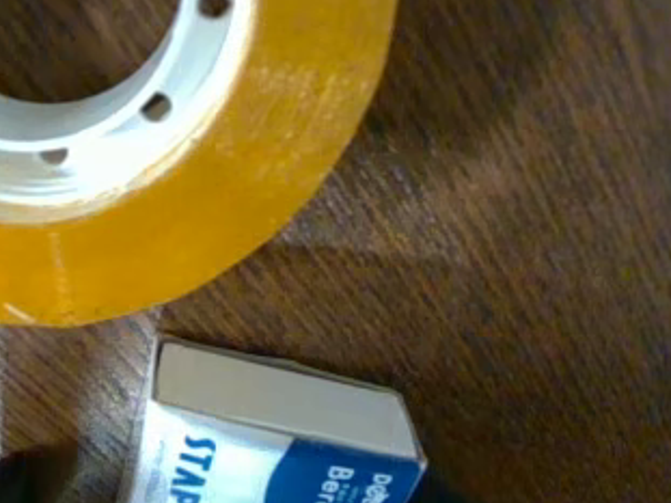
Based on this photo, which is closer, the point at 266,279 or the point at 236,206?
the point at 236,206

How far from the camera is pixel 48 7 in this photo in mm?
63

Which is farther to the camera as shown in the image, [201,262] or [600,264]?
[600,264]

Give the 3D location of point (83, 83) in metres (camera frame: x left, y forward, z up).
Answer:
(0.025, 0.067, 0.017)

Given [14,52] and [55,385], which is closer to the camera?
[14,52]

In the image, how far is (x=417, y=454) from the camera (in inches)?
3.13

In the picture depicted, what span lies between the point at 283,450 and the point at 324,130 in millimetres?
37

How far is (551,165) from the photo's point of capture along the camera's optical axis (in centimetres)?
8.3

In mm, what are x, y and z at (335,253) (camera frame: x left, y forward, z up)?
(0, 83, 0)

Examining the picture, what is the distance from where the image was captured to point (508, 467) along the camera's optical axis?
0.104 meters

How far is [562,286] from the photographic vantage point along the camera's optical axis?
0.090 meters

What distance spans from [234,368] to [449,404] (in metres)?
0.031

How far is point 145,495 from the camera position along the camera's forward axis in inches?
3.02

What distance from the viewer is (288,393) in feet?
0.267

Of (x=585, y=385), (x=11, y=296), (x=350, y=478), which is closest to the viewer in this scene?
(x=11, y=296)

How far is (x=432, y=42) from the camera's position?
73 mm

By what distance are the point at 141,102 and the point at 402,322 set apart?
47 mm

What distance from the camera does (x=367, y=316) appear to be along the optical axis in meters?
0.087

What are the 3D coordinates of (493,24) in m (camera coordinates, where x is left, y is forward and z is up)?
(-0.015, 0.073, 0.023)

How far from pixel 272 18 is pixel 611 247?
56mm

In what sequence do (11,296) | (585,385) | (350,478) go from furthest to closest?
1. (585,385)
2. (350,478)
3. (11,296)

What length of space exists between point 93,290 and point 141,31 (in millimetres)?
26

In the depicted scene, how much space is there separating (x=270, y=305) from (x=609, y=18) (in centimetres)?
4.7
